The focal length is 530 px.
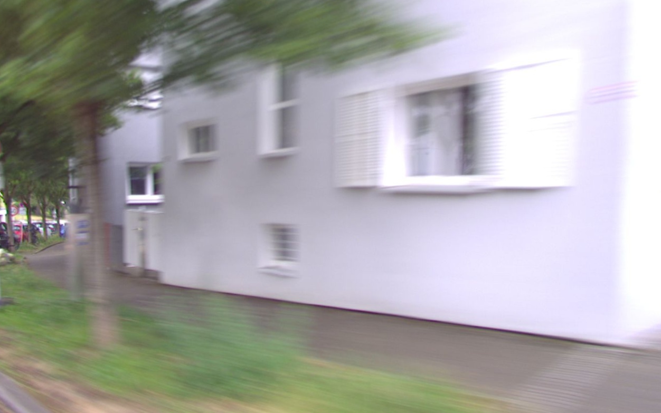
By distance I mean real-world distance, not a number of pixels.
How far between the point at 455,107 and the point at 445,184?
0.90m

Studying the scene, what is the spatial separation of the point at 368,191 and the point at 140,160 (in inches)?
432

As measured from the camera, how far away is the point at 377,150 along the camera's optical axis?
6.79m

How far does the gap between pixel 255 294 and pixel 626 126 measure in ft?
19.3

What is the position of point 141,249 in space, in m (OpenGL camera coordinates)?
(-4.62, -1.03, -12.61)

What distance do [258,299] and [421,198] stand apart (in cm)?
361

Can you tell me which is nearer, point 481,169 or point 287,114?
point 481,169

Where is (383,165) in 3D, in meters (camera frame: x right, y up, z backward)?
(0.67, 0.51, -6.79)

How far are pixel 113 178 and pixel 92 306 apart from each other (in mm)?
7914

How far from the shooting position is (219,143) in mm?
9443

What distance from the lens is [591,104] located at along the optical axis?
509 cm

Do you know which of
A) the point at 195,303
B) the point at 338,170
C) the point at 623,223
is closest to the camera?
the point at 623,223

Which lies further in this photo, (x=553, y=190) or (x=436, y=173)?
(x=436, y=173)

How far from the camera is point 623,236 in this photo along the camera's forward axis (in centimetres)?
490

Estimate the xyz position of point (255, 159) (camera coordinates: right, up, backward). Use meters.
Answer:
(-1.26, 0.76, -8.72)

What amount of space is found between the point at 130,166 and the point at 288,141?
9.02m

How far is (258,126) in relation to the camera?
28.3ft

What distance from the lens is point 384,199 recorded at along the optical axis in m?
6.81

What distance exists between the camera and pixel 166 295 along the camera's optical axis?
1029 cm

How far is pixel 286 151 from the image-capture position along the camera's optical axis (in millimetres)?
8412

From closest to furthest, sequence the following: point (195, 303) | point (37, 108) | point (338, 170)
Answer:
1. point (338, 170)
2. point (195, 303)
3. point (37, 108)

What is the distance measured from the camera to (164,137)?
10.9 metres

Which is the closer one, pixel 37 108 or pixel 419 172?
pixel 419 172
